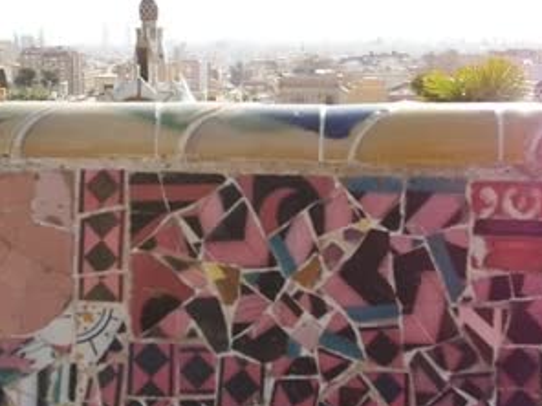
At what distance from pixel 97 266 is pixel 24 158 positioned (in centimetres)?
28

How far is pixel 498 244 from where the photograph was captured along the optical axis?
1908mm

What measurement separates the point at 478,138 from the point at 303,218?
1.27 ft

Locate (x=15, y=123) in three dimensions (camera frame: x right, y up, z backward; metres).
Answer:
(-0.54, 0.17, -1.89)

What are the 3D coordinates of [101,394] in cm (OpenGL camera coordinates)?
(-36, -41, -196)

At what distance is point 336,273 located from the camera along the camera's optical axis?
6.33 ft

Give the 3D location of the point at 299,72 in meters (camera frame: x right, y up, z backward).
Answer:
(1.54, 7.15, -49.88)

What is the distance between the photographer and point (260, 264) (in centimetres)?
193

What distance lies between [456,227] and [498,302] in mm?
176

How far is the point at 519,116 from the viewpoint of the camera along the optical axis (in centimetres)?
186

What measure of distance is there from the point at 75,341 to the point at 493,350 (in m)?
0.87

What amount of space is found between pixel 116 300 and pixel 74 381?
20 centimetres

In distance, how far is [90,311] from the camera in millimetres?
1949

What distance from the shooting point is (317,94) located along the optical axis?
4003cm

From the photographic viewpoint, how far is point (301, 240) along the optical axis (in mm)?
1923

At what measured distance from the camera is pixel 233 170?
1910 millimetres

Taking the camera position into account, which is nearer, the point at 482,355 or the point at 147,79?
the point at 482,355

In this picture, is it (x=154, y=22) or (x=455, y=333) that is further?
(x=154, y=22)

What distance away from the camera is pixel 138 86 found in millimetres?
10771

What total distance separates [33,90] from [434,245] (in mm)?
35219

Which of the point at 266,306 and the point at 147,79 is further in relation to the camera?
the point at 147,79
